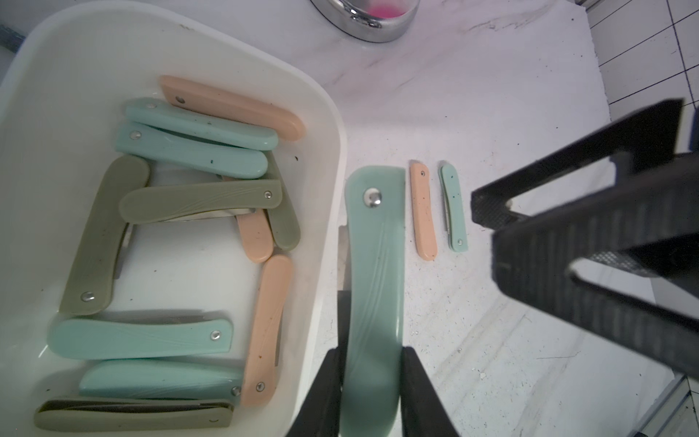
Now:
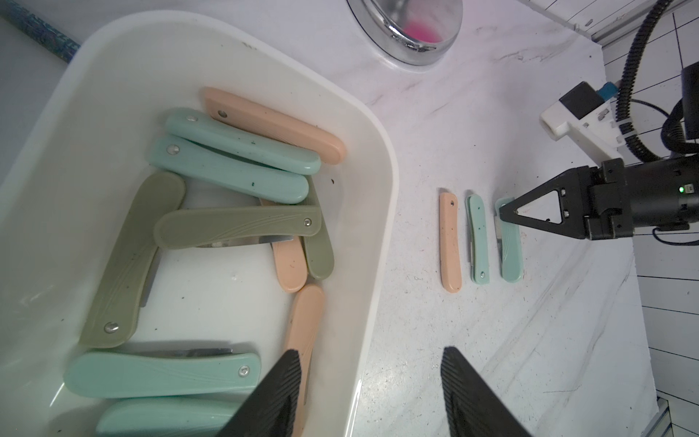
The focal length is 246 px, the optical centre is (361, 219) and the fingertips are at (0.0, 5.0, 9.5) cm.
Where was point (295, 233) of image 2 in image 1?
[257, 206]
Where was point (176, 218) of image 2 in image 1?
[139, 195]
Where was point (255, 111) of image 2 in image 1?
[208, 94]
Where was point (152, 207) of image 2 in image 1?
[119, 188]
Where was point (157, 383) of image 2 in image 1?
[134, 346]
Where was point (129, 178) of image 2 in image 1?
[98, 165]
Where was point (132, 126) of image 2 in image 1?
[93, 114]
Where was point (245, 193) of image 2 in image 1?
[207, 171]
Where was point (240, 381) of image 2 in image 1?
[212, 345]
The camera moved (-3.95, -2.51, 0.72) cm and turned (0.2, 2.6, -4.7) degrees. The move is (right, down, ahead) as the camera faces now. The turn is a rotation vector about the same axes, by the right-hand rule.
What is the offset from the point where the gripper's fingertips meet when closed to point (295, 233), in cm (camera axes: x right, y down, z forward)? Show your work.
Match in image 1: (257, 206)
Lens distortion: small
Corrected for the turn = (257, 206) rotated by (-0.2, -2.6, 4.7) degrees = (245, 197)
Disparity in x = 245 - 295 = -50 px
Pixels from centre = 245 - 361 = -116 px
Depth = (focal length * move right - pixels from centre * move ahead) / disparity = (246 * (-3.95) - (-116) * 0.72) / (-50) = (-971.7 - (-83.52)) / (-50) = -888.18 / (-50) = 17.8 cm
Right of the camera = (x - centre x) * depth / focal length = (295 - 361) * 17.8 / 246 = -4.8 cm
Down from the camera = (y - centre y) * depth / focal length = (233 - 219) * 17.8 / 246 = 1.0 cm
Offset = (right, down, depth) - fingertips = (-4.8, 1.0, 17.8) - (0.0, 5.0, 9.5) = (-4.8, -4.0, 8.3) cm
Is that point where the fingertips would close? no
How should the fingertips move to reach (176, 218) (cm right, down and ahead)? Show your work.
Match in image 1: (139, 195)
Lens distortion: small
Corrected for the turn = (139, 195) rotated by (-0.2, -2.6, 4.7) degrees = (121, 175)
Disparity in x = 121 - 176 = -55 px
Pixels from centre = 121 - 361 = -240 px
Depth = (focal length * move right - pixels from centre * move ahead) / disparity = (246 * (-3.95) - (-240) * 0.72) / (-55) = (-971.7 - (-172.8)) / (-55) = -798.9 / (-55) = 14.5 cm
Right of the camera = (x - centre x) * depth / focal length = (176 - 361) * 14.5 / 246 = -10.9 cm
Down from the camera = (y - centre y) * depth / focal length = (218 - 219) * 14.5 / 246 = -0.1 cm
Offset = (right, down, depth) - fingertips = (-10.9, -0.1, 14.5) - (0.0, 5.0, 9.5) = (-10.9, -5.1, 5.0) cm
Is that point where the fingertips would close? no
